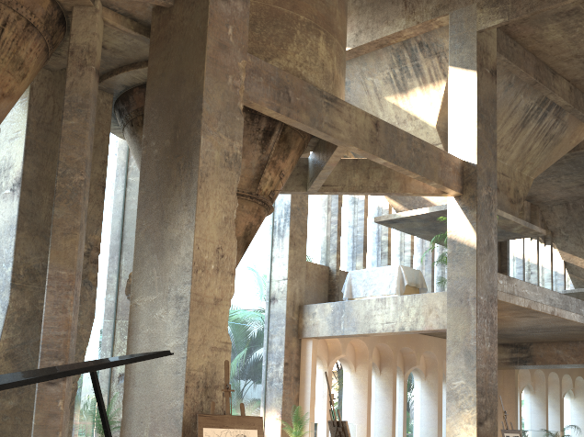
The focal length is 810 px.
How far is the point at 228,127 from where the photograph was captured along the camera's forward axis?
931cm

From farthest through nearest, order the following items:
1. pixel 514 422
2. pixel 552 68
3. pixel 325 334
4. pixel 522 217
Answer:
pixel 522 217, pixel 514 422, pixel 552 68, pixel 325 334

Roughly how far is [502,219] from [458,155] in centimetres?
368

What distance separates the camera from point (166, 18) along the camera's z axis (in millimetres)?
9935

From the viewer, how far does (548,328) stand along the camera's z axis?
1797 cm

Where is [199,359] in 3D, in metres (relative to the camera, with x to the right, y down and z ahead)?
(-0.99, 1.50, 8.48)

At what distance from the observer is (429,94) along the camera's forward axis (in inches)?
673

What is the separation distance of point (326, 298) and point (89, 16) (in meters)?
9.82

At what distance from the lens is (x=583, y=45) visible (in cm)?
1682

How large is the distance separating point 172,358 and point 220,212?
170cm

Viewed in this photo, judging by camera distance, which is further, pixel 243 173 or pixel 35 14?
pixel 243 173

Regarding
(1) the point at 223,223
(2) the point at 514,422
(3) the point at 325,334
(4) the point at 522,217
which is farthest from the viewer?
(4) the point at 522,217

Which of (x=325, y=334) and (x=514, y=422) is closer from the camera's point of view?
(x=325, y=334)

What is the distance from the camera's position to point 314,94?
11939 mm

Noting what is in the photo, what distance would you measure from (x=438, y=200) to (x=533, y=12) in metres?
4.89

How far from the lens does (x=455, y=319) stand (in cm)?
1417

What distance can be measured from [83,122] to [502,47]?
9.67 metres

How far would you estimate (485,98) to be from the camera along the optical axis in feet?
49.6

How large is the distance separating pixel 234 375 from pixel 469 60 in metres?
45.3

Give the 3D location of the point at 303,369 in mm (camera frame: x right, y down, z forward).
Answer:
(235, 3231, 17054)

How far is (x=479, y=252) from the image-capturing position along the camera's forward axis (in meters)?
14.2

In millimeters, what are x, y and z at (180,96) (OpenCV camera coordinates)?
(-1271, -1382, 9400)

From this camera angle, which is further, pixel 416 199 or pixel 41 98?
pixel 416 199
